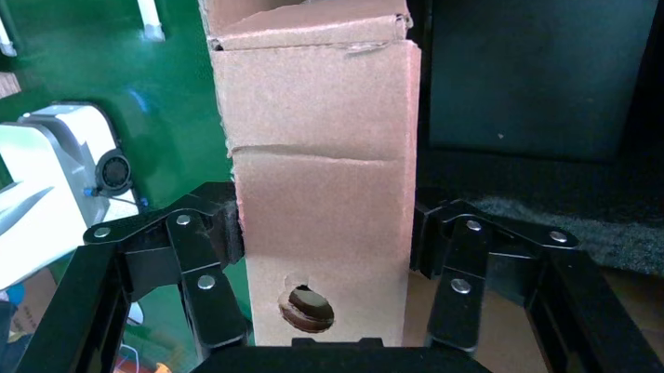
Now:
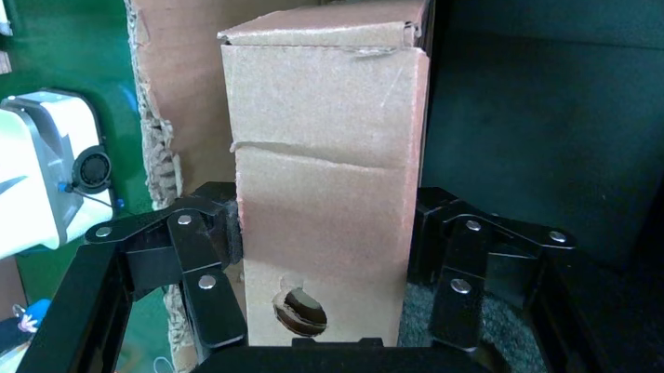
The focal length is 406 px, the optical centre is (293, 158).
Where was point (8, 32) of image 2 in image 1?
[12, 52]
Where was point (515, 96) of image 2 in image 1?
[503, 22]
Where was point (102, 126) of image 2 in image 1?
[117, 130]
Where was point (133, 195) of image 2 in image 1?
[155, 192]
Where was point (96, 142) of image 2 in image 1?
[113, 146]
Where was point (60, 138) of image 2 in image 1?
[79, 146]
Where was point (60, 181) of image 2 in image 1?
[86, 187]
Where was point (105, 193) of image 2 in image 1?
[129, 193]
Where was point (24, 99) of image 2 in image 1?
[39, 115]
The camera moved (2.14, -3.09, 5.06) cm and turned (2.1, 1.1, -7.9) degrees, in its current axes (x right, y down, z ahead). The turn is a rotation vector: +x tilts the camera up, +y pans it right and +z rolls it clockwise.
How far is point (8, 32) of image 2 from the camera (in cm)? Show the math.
Same point in image 1: (12, 52)
Lens distortion: small
With the camera's turn undone = (12, 52) rotated by (-2.1, -1.1, 7.9) degrees = (20, 28)
Shift in x = 20 - 8 = 12 px
Pixels from centre = 20 - 293 = -273 px
Depth = (focal length · move right - pixels from centre · move ahead) / shift = (406 · 2.14 - (-273) · 5.06) / 12 = (868.84 - (-1381.38)) / 12 = 2250.22 / 12 = 187.5 cm
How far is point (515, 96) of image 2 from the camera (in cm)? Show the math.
Same point in image 1: (503, 22)
Lens distortion: small
With the camera's turn undone = (503, 22) rotated by (-2.1, -1.1, 7.9) degrees = (506, 68)
Shift in y = 68 - 96 = -28 px
Pixels from centre = 68 - 158 = -90 px
Depth = (focal length · move down - pixels from centre · move ahead) / shift = (406 · (-3.09) - (-90) · 5.06) / (-28) = (-1254.54 - (-455.4)) / (-28) = -799.14 / (-28) = 28.5 cm
